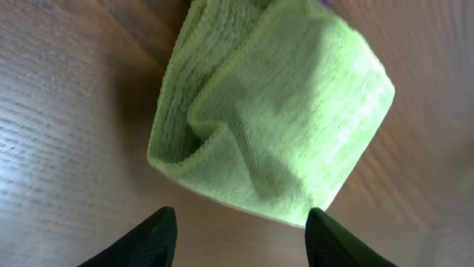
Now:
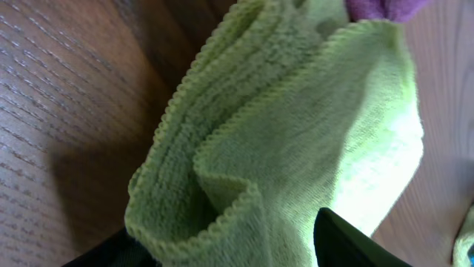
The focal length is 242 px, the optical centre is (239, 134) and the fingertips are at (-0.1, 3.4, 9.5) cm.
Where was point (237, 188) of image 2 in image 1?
[211, 130]
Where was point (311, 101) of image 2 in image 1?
[265, 61]
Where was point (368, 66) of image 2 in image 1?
[308, 24]
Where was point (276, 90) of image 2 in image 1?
[234, 57]
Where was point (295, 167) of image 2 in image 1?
[271, 113]
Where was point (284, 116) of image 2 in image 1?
[247, 75]
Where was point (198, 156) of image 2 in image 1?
[190, 113]
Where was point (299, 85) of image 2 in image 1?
[251, 50]
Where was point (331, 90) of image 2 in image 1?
[278, 50]
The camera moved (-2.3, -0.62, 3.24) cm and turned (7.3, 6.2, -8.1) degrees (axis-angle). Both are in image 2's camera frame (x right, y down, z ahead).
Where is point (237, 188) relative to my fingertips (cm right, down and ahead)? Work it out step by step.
In image 1: (211, 130)
Lens distortion: small
Corrected for the turn = (211, 130) rotated by (-7.3, -6.2, 8.1) degrees = (183, 155)
Parallax in x = 183 - 237 = -54 px
Pixels from centre = 183 - 239 = -56 px
Depth = (focal length * move right - pixels from centre * move ahead) / parallax = (242 * (-2.3) - (-56) * 3.24) / (-54) = (-556.6 - (-181.44)) / (-54) = -375.16 / (-54) = 6.9 cm
Right of the camera = (x - centre x) * depth / focal length = (237 - 239) * 6.9 / 242 = -0.1 cm
Down from the camera = (y - centre y) * depth / focal length = (188 - 134) * 6.9 / 242 = 1.5 cm
From the fingertips = (right, down, depth) - fingertips = (-0.1, 1.5, 6.9) - (-0.1, 3.4, 9.5) = (0.0, -1.9, -2.6) cm
If I closed now, would that point be between the fingertips? no
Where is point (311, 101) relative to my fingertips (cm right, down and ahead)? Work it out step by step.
In image 1: (265, 61)
Lens distortion: small
Corrected for the turn = (265, 61) rotated by (-7.3, -6.2, 8.1) degrees = (246, 96)
Parallax in x = 246 - 311 = -65 px
Pixels from centre = 246 - 239 = 7 px
Depth = (focal length * move right - pixels from centre * move ahead) / parallax = (242 * (-2.3) - 7 * 3.24) / (-65) = (-556.6 - 22.68) / (-65) = -579.28 / (-65) = 8.9 cm
Right of the camera = (x - centre x) * depth / focal length = (311 - 239) * 8.9 / 242 = 2.6 cm
Down from the camera = (y - centre y) * depth / focal length = (101 - 134) * 8.9 / 242 = -1.2 cm
From the fingertips = (right, down, depth) - fingertips = (2.6, -1.2, 8.9) - (-0.1, 3.4, 9.5) = (2.7, -4.6, -0.6) cm
If I closed now, would that point be between the fingertips? no
